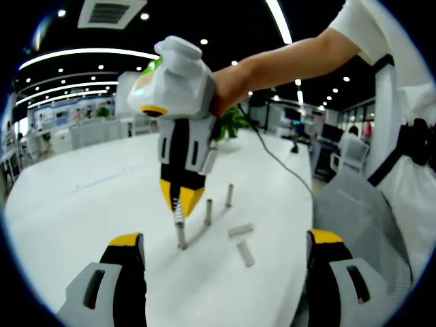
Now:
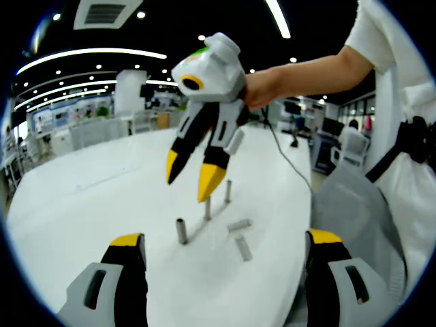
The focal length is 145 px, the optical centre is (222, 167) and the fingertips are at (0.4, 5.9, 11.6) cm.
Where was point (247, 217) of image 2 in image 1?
[249, 222]
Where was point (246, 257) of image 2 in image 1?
[249, 261]
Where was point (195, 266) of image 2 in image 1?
[196, 271]
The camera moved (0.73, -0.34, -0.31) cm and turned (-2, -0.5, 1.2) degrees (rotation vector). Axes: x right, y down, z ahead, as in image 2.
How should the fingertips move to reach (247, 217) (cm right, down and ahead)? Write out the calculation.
Same point in image 1: (249, 222)
Lens distortion: small
Without the rotation = (249, 222) rotated by (2, 0.5, -1.2) degrees = (251, 216)
Parallax in x = 251 - 247 = 4 px, too small to triangulate
Estimated depth ≈ 30.3 cm
Right of the camera ≈ 5.5 cm
Down from the camera ≈ 11.2 cm
From the fingertips = (right, down, depth) - fingertips = (5.5, 11.2, 30.3) - (0.4, 5.9, 11.6) = (5.1, 5.3, 18.7) cm
Would closing now pinch that exact spot? no
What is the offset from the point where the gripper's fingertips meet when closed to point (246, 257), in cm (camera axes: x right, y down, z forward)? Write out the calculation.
Same point in image 1: (249, 261)
Lens distortion: too large to triangulate
Estimated depth ≈ 20.6 cm
Right of the camera ≈ 4.0 cm
Down from the camera ≈ 15.1 cm
From the fingertips = (right, down, depth) - fingertips = (4.0, 15.1, 20.6) - (0.4, 5.9, 11.6) = (3.6, 9.2, 9.0) cm
Would closing now pinch that exact spot? no
